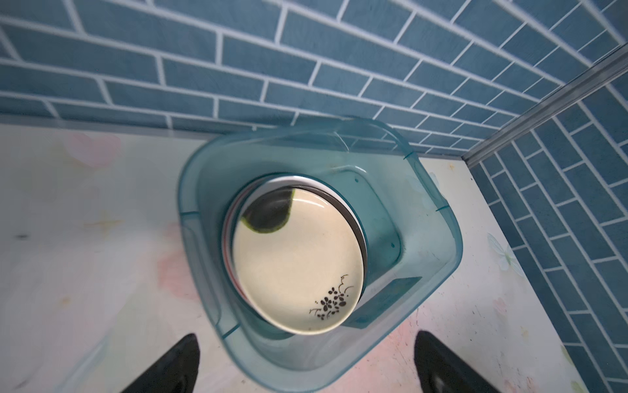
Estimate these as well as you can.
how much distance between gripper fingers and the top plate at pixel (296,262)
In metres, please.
approximately 0.166 metres
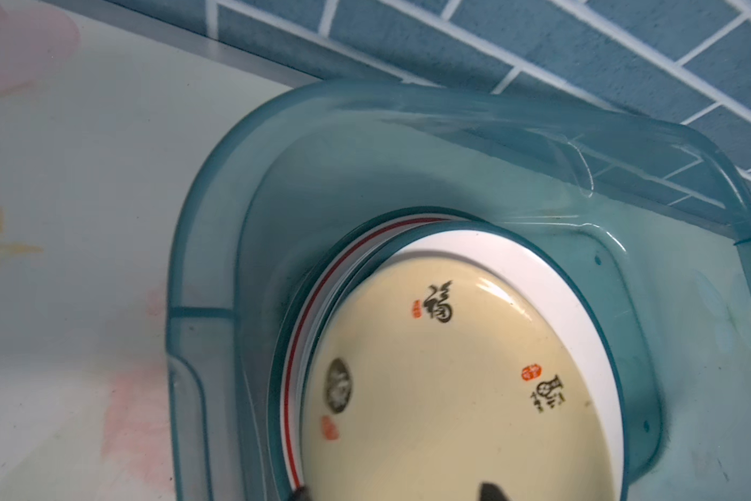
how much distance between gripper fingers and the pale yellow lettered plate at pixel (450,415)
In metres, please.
approximately 0.076 metres
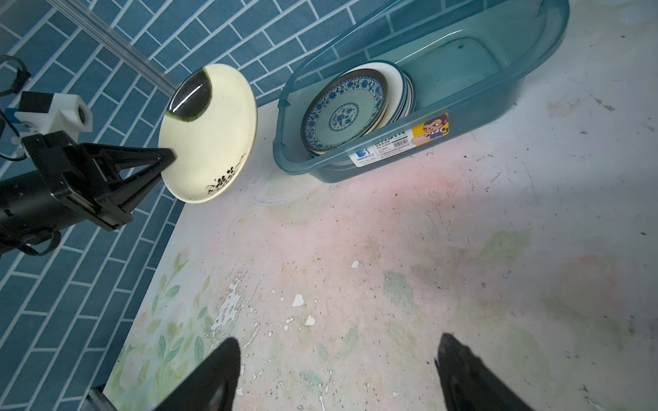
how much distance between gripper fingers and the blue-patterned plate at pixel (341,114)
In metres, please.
approximately 0.352 metres
